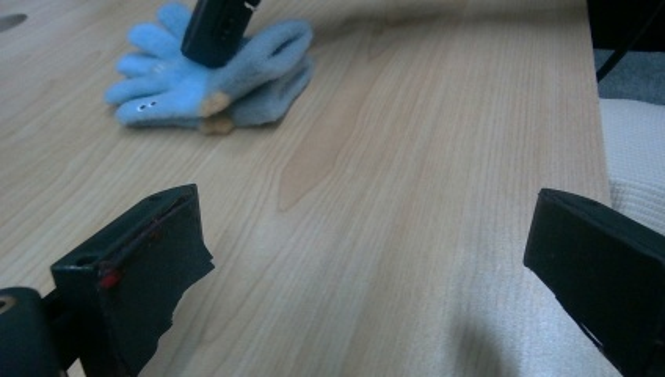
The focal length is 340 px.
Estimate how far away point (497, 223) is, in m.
0.135
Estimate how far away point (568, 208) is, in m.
0.076
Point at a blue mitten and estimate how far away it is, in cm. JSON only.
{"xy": [174, 91], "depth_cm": 19.0}
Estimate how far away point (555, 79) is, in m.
0.192
